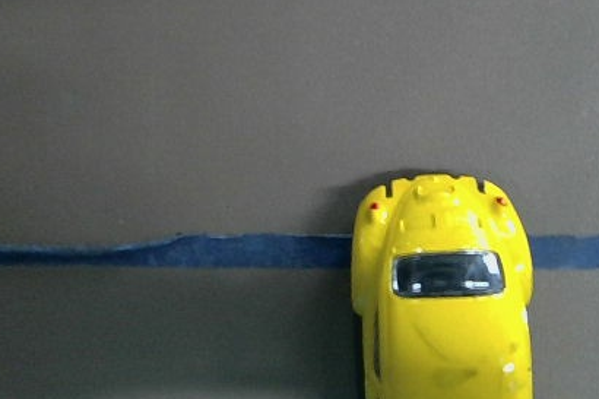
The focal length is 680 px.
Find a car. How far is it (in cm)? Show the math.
Position in the image: (440, 244)
Opposite edges: (362, 326), (528, 323)
Size in the image = √((528 - 362)² + (326 - 323)²) = 166 px
Actual size ≈ 4.0 cm
Distance from the camera = focal length · actual size / size in the image = 680 · 4.0 / 166 = 16.4 cm
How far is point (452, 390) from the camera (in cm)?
14.8
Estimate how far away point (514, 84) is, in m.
0.19
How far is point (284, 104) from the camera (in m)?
0.19
